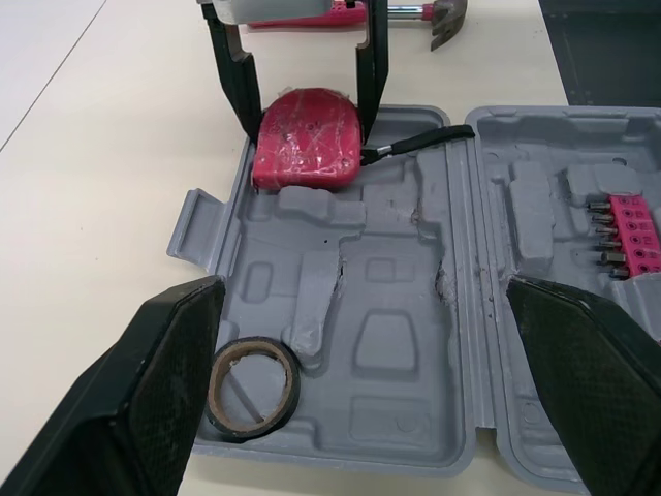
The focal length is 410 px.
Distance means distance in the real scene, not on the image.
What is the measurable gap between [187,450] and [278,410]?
0.092 m

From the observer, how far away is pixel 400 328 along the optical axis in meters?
0.183

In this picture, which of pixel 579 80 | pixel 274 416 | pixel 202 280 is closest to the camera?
pixel 202 280

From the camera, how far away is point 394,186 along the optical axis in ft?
0.742

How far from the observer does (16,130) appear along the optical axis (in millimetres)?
285

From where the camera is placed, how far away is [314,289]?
7.43 inches

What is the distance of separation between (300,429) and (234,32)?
7.41 inches

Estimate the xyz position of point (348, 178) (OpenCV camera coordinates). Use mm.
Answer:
(7, -38, 213)

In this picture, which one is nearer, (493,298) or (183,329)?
(183,329)

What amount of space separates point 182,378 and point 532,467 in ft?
0.427

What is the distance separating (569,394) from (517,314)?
0.024 m

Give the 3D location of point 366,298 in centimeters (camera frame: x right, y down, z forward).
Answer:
(1.4, 2.2, 19.1)

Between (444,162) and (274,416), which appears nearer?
(274,416)

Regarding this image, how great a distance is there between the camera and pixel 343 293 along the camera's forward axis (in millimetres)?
192

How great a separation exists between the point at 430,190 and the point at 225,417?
5.76 inches

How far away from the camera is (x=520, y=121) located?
0.767ft

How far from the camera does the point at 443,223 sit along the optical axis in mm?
205

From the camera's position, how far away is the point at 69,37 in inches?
13.75

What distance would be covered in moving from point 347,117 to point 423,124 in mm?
51

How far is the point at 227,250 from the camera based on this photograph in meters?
0.201

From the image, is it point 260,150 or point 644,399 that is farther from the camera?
point 260,150

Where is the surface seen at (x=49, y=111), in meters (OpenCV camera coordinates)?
(-0.211, -0.103, 0.295)

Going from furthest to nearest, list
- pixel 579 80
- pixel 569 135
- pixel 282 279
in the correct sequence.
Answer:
pixel 579 80 > pixel 569 135 > pixel 282 279
